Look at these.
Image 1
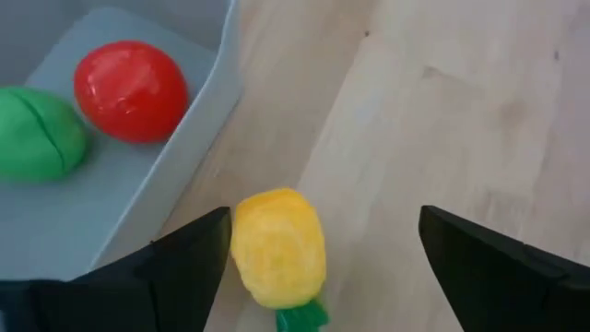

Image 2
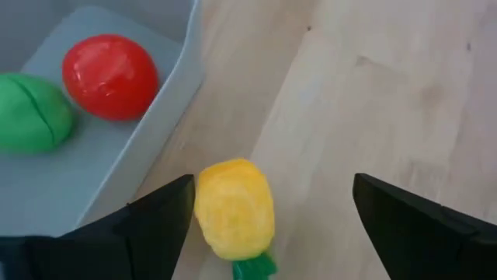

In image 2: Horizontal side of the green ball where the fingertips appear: right
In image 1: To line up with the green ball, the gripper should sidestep left.
